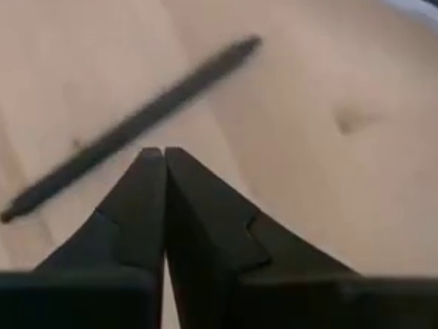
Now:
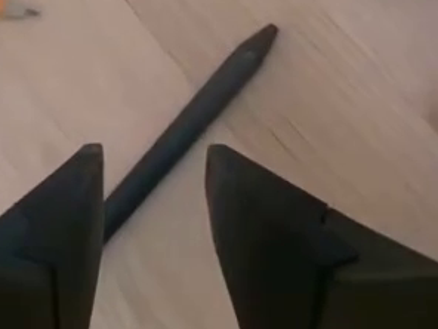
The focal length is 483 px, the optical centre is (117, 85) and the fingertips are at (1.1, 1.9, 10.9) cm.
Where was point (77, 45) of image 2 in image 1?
[112, 13]
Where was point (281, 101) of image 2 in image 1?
[249, 89]
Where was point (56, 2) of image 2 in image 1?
out of view
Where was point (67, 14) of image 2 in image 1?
out of view
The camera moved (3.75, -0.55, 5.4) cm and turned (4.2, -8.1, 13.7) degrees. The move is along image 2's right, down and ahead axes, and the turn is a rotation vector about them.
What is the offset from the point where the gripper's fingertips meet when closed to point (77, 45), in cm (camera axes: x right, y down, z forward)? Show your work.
In image 1: (112, 13)
Lens distortion: small
Corrected for the turn = (112, 13) rotated by (-4.2, 8.1, -13.7) degrees = (167, 43)
Disparity in x = 167 − 77 = 90 px
Pixels from centre = 167 − 117 = 50 px
Depth = (focal length × move right − pixels from centre × move ahead) ÷ disparity = (483 × 3.75 − 50 × 5.4) ÷ 90 = (1811.25 − 270) ÷ 90 = 1541.25 ÷ 90 = 17.1 cm
Right of the camera = (x − centre x) × depth ÷ focal length = (77 − 117) × 17.1 ÷ 483 = -1.4 cm
Down from the camera = (y − centre y) × depth ÷ focal length = (45 − 85) × 17.1 ÷ 483 = -1.4 cm
From the fingertips = (right, down, depth) − fingertips = (-1.4, -1.4, 17.1) − (1.1, 1.9, 10.9) = (-2.5, -3.3, 6.2) cm
Between the fingers? no
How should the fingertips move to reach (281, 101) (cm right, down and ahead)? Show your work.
In image 1: (249, 89)
Lens distortion: small
Corrected for the turn = (249, 89) rotated by (-4.2, 8.1, -13.7) degrees = (327, 84)
Disparity in x = 327 − 281 = 46 px
Pixels from centre = 327 − 117 = 210 px
Depth = (focal length × move right − pixels from centre × move ahead) ÷ disparity = (483 × 3.75 − 210 × 5.4) ÷ 46 = (1811.25 − 1134) ÷ 46 = 677.25 ÷ 46 = 14.7 cm
Right of the camera = (x − centre x) × depth ÷ focal length = (281 − 117) × 14.7 ÷ 483 = 5.0 cm
Down from the camera = (y − centre y) × depth ÷ focal length = (101 − 85) × 14.7 ÷ 483 = 0.5 cm
From the fingertips = (right, down, depth) − fingertips = (5.0, 0.5, 14.7) − (1.1, 1.9, 10.9) = (3.9, -1.4, 3.8) cm
Between the fingers? no
